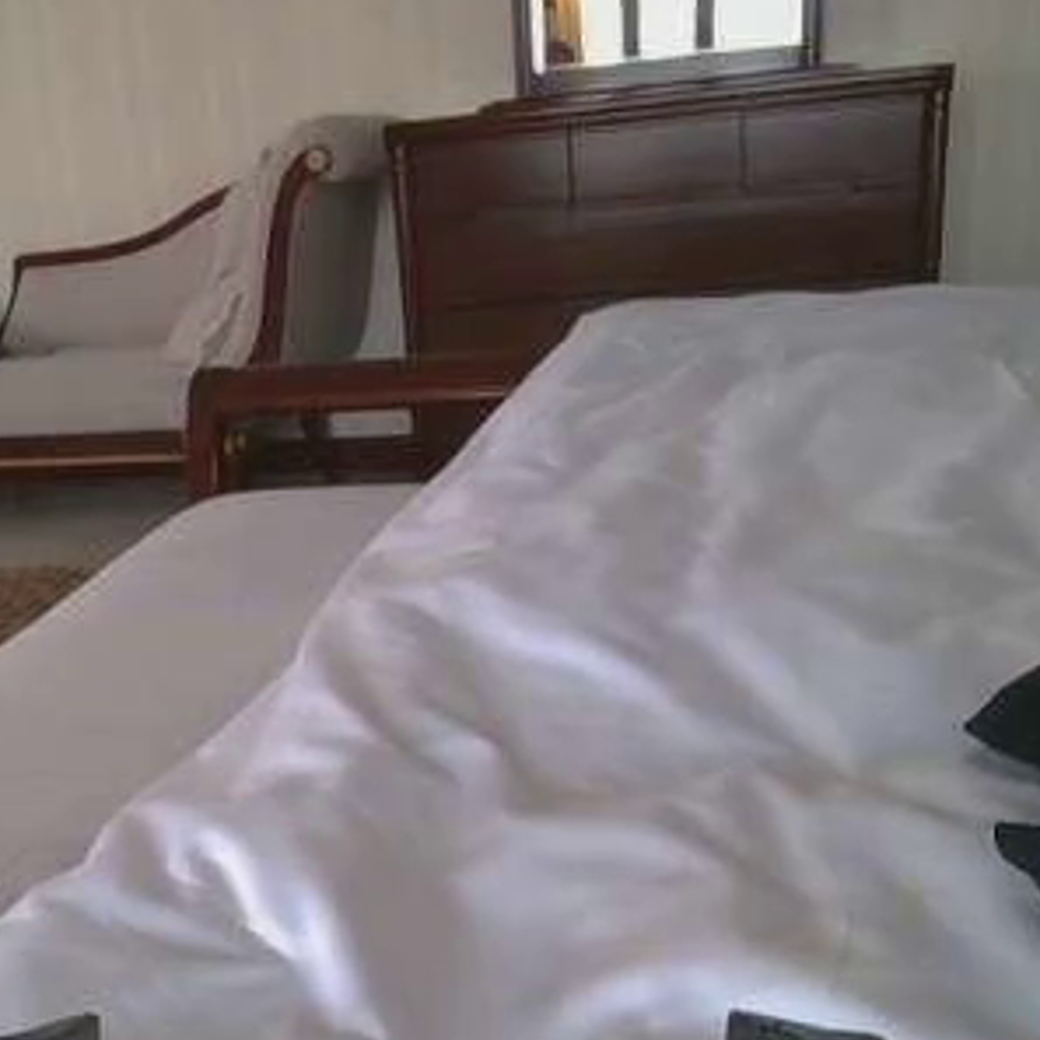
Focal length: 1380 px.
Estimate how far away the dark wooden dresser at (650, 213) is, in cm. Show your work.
Actual span ≈ 113.8 cm
Opposite edges: (401, 239), (945, 184)
Apparent span = √((945 - 401)² + (239 - 184)²) = 547 px
Distance from the camera = focal length · actual span / apparent span = 1380 · 113.8 / 547 = 287.1 cm
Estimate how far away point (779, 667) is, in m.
0.581
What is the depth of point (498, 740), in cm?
55.0
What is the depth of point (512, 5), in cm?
325.4
